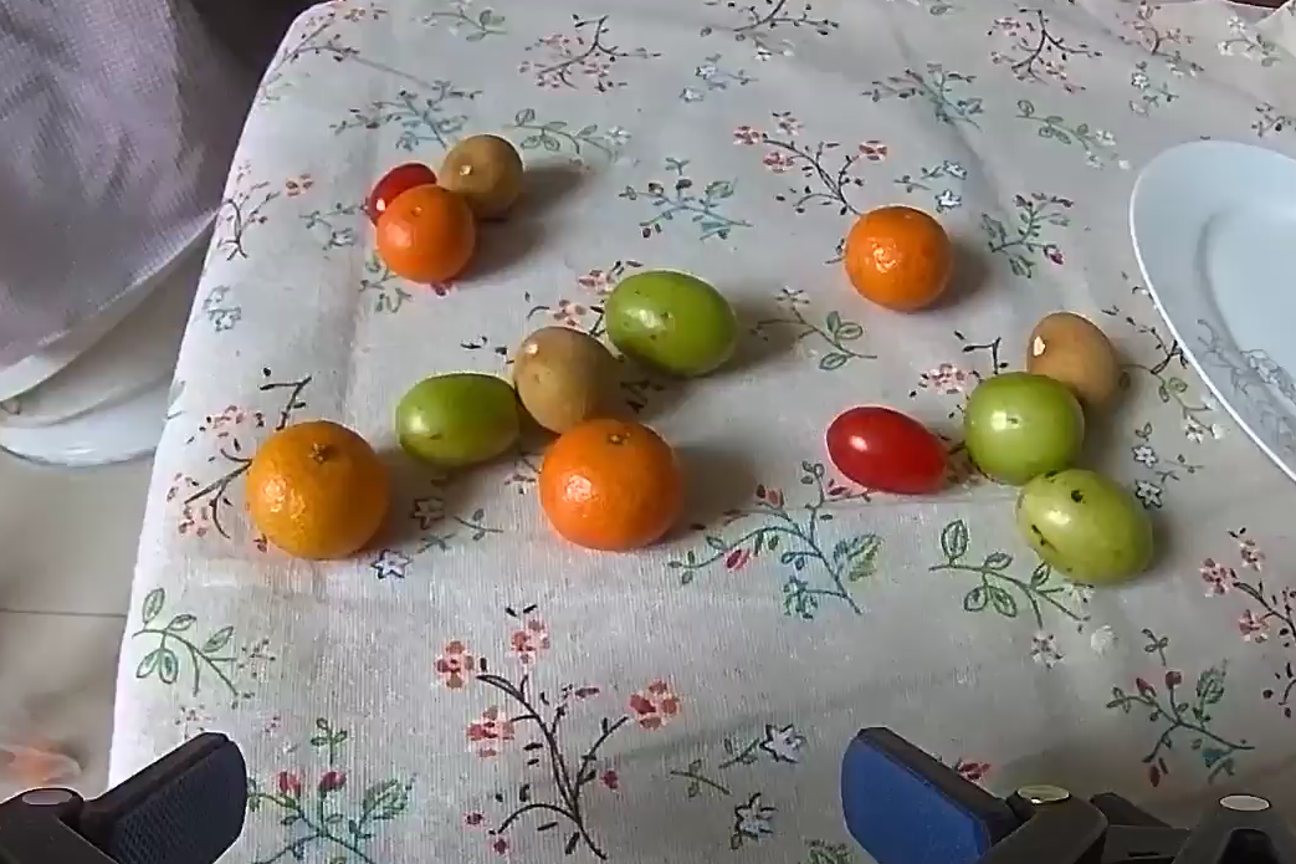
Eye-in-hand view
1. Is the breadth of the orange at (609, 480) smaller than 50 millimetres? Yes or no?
Yes
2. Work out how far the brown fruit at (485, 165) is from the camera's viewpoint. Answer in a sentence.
The camera depth at the brown fruit at (485, 165) is 275 millimetres.
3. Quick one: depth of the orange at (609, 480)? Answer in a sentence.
Measured from the camera, the orange at (609, 480) is 206 millimetres away.
